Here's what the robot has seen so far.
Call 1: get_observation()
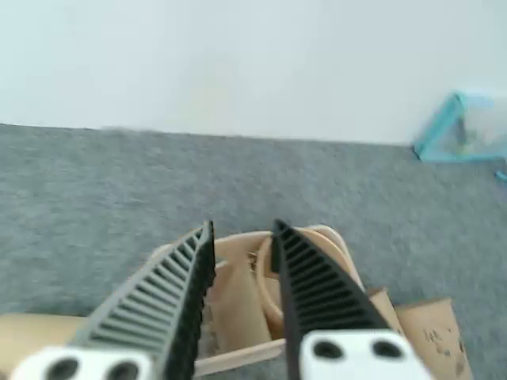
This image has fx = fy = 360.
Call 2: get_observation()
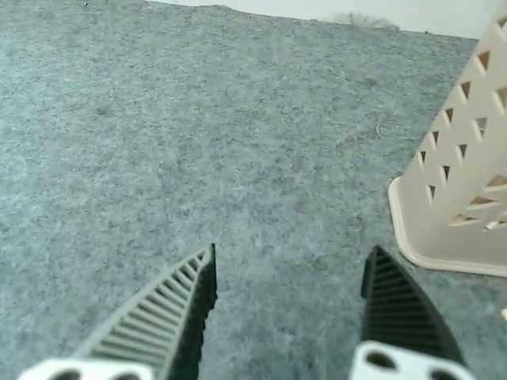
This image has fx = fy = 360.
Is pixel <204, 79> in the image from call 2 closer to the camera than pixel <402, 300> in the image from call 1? yep
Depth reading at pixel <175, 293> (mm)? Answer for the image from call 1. about 96 millimeters
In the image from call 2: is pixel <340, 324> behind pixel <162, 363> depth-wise yep
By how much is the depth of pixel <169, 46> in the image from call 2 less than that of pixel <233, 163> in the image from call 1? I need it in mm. 169 millimeters
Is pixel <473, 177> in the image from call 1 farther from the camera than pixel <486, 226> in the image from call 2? yep
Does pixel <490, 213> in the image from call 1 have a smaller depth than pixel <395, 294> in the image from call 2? nope
